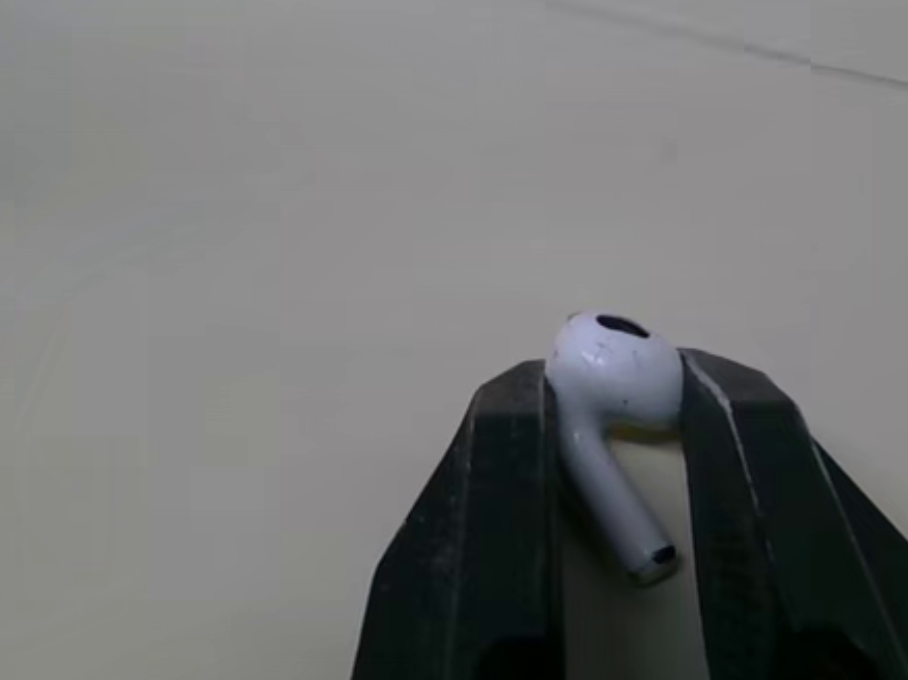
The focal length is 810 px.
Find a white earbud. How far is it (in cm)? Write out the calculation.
Location: (612, 382)
Endpoints: (608, 547), (616, 315)
Apparent size = √((616 - 608)² + (547 - 315)²) = 232 px
Physical size ≈ 2.7 cm
Depth = focal length · physical size / apparent size = 810 · 2.7 / 232 = 9.4 cm
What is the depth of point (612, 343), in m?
0.095
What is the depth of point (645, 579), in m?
0.089
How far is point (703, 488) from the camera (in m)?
0.080
